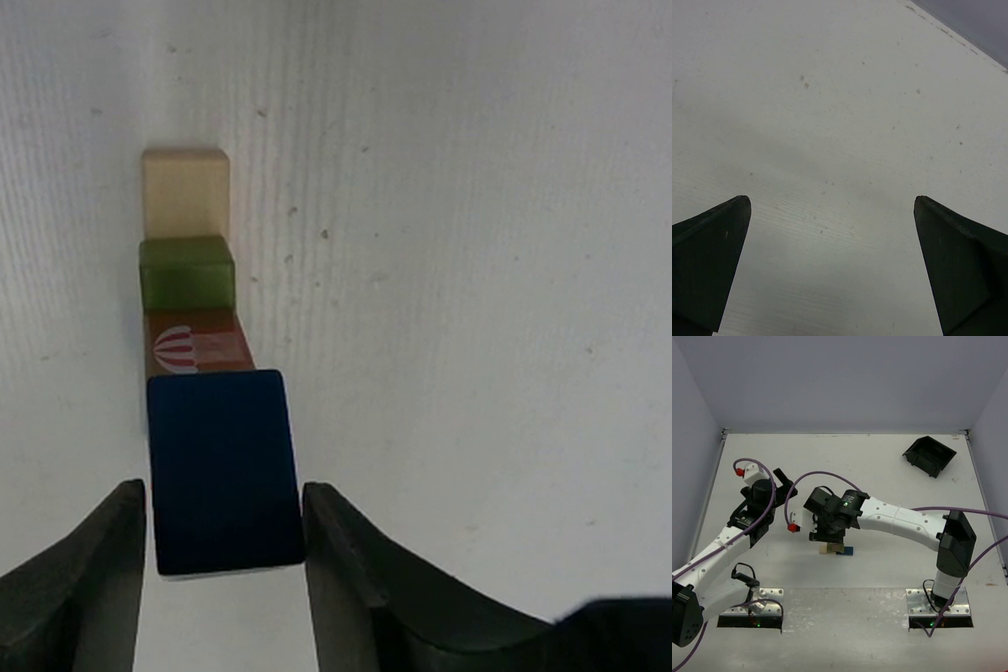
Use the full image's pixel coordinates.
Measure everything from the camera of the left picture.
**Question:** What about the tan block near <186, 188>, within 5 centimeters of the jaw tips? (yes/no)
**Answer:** No

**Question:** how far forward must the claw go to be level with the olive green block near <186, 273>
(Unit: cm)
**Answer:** Estimated 8.5 centimeters.

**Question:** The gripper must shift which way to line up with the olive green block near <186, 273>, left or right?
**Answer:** Left for the olive green block near <186, 273>.

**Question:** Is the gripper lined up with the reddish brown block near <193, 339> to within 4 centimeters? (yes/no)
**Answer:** Yes

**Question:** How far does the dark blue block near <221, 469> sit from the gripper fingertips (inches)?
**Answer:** The dark blue block near <221, 469> is 0.4 inches away.

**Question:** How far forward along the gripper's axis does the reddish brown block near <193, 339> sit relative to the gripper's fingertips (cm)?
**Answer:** Roughly 5.8 centimeters ahead of the tips.

